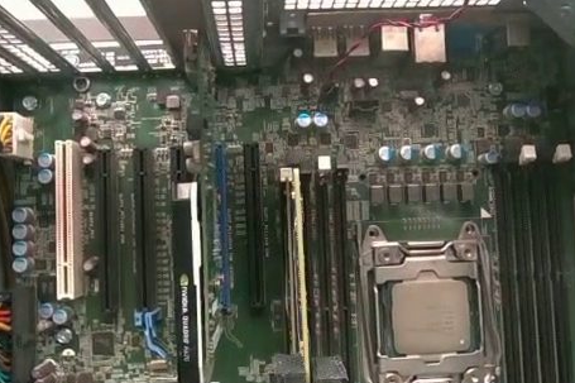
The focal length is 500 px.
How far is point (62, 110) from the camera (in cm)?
28.6
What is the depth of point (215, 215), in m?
0.246
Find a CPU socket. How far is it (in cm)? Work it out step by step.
Pixel: (431, 334)
Edge pixels: (363, 315), (493, 312)
Size in the image = sqrt((493 - 363)**2 + (315 - 312)**2) = 130 px
Actual size ~ 7.4 cm
Depth = focal length * actual size / size in the image = 500 * 7.4 / 130 = 28.5 cm
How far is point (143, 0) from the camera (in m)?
0.192
